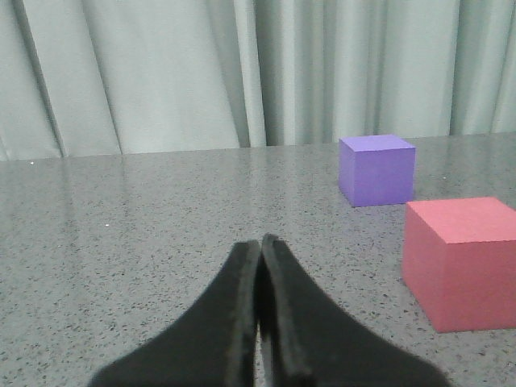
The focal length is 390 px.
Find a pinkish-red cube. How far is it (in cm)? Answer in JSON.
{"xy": [459, 249], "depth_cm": 21.5}
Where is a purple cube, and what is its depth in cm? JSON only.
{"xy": [376, 163], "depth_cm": 39.2}
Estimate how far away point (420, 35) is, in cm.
61.9
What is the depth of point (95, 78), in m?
0.617
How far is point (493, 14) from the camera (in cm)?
59.6
